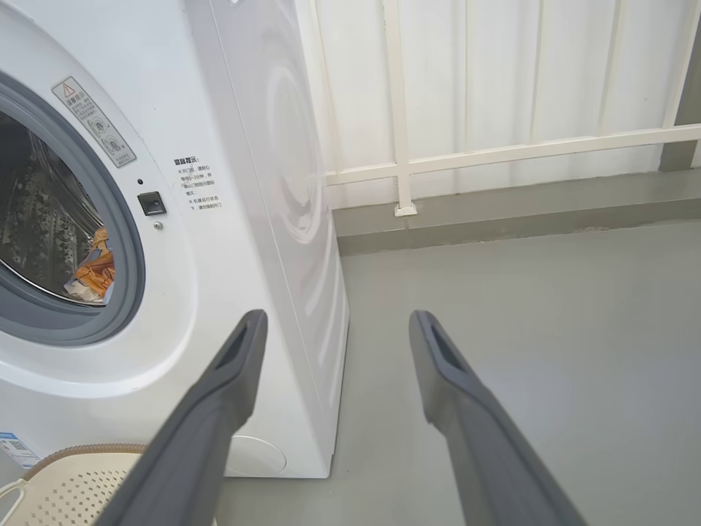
[request] Please report the distance between the lens and the white railing @ <518, 151>.
[reply] 41.2 inches
[request] Judging from the image, how far is the white railing @ <518, 151> from pixel <285, 306>?
[reply] 36.8 inches
[request] Tell which is farther away: pixel <90, 231> or pixel <431, 90>.
[reply] pixel <431, 90>
[request] is pixel <2, 497> behind pixel <655, 69> depth-wise
(yes/no)
[reply] no
